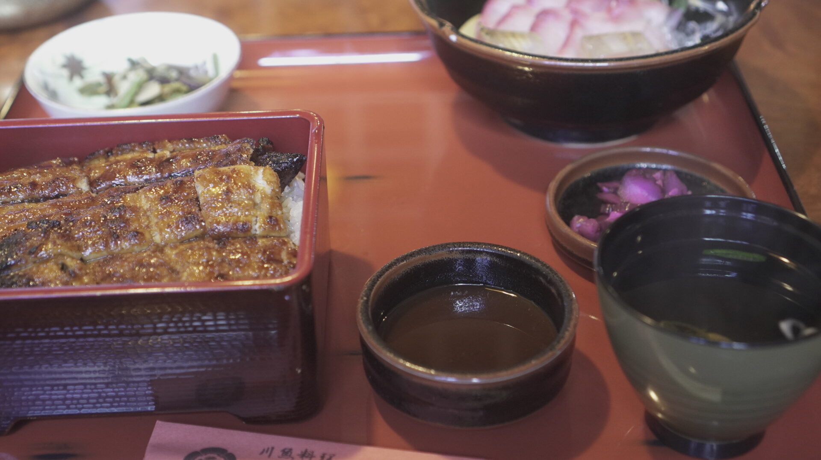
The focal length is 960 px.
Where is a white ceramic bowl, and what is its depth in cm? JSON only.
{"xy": [125, 46], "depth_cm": 56.1}
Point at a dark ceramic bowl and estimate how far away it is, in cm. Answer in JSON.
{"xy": [477, 385], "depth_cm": 33.8}
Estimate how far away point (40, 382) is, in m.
0.36
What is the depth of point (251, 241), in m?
0.37
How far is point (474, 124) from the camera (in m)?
0.52
